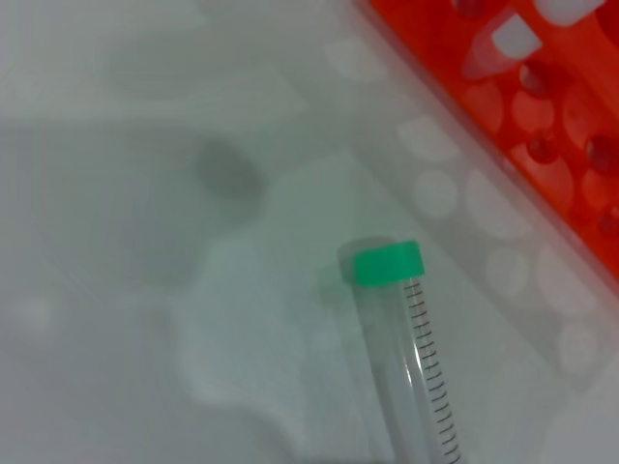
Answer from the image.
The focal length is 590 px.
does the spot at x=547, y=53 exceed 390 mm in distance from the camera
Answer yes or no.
no
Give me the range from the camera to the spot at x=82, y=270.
167 mm
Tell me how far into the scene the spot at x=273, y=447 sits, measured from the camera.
172 mm
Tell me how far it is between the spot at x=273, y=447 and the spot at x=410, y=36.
135 mm
